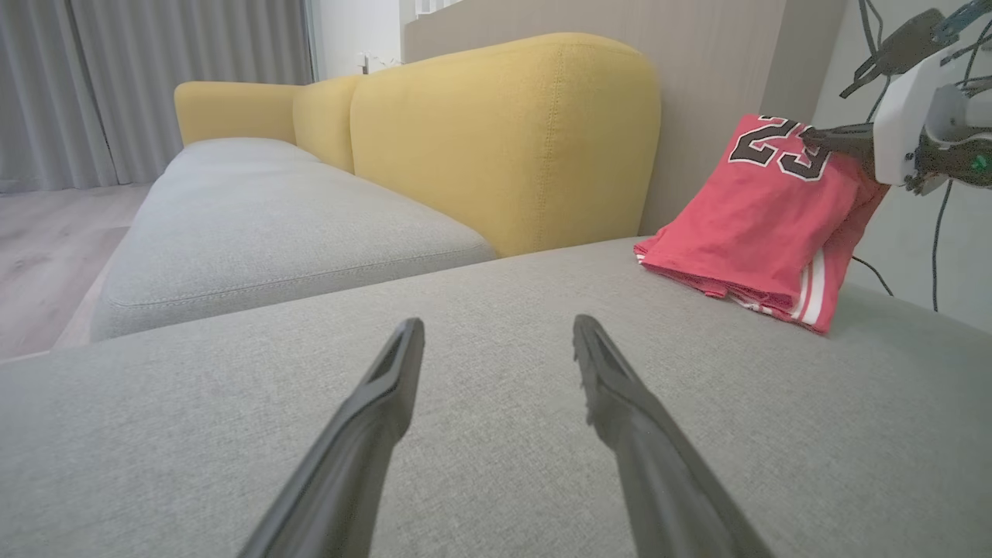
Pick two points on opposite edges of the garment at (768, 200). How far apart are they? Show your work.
Physical size ≈ 17.5 cm
Edges: (728, 296), (800, 124)
Size in the image = √((800 - 728)² + (296 - 124)²) = 186 px
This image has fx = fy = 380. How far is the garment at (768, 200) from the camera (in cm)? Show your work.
Distance = focal length · physical size / size in the image = 380 · 17.5 / 186 = 35.8 cm
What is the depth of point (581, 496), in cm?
16.7
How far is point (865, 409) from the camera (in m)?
0.240
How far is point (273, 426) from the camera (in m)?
0.191
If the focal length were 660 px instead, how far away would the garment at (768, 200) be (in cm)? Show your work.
Distance = focal length · physical size / size in the image = 660 · 17.5 / 186 = 62.1 cm
